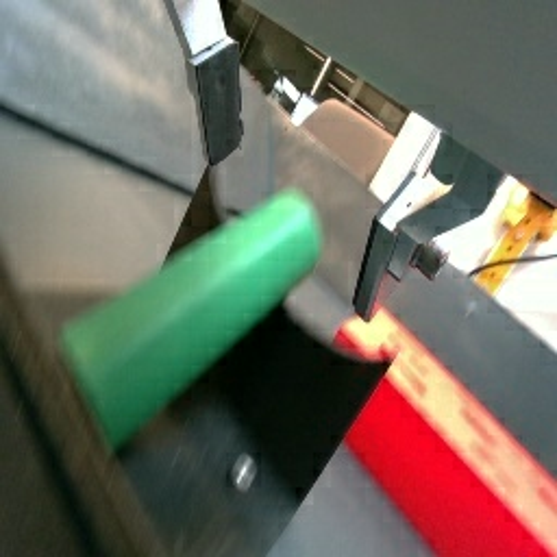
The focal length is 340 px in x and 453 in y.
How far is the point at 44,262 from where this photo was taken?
0.168 meters

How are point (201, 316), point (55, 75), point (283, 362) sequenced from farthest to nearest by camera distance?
point (55, 75), point (283, 362), point (201, 316)

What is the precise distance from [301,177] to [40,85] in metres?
0.437

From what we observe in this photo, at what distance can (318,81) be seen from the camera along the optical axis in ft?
10.115

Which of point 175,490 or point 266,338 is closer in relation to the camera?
point 175,490

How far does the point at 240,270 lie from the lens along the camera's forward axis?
12.4cm

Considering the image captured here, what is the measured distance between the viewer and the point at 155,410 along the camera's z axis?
107 mm

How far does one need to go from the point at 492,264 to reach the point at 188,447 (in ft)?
1.859

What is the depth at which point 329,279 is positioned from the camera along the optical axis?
0.585 meters

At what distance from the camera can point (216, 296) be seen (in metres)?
0.116

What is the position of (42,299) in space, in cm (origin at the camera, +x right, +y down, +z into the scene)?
(-9.7, 0.7, 14.1)

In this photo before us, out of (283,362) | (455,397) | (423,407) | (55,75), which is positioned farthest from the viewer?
(455,397)

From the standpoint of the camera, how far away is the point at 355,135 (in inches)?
47.82

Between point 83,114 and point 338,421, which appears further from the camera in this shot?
point 83,114

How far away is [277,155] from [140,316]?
588 mm

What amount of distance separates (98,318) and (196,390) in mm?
72

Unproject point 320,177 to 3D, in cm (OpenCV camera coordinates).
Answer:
(8.9, -13.9, 62.1)

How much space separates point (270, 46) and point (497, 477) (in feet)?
11.969

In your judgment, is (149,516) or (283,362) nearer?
(149,516)

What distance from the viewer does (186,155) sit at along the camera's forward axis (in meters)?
0.423

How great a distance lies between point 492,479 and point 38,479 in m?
0.238

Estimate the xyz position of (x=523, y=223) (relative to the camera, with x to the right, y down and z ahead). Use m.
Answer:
(0.396, -0.065, 0.530)

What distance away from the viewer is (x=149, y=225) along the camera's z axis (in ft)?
0.933
